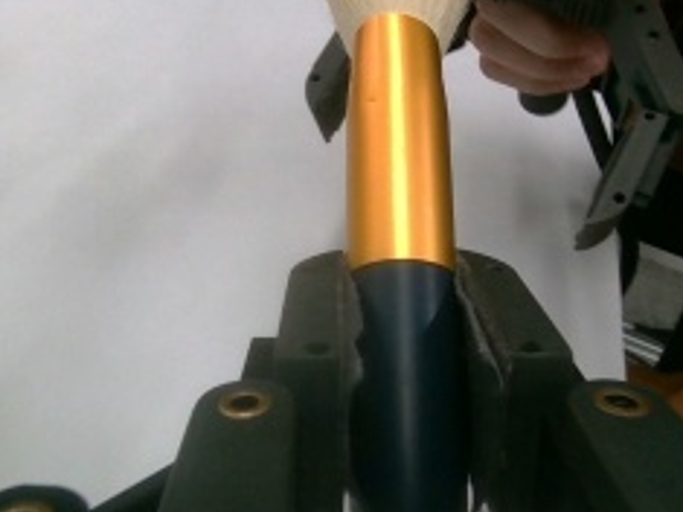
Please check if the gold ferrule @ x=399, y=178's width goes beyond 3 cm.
no
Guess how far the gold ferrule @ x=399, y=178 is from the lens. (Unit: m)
0.088
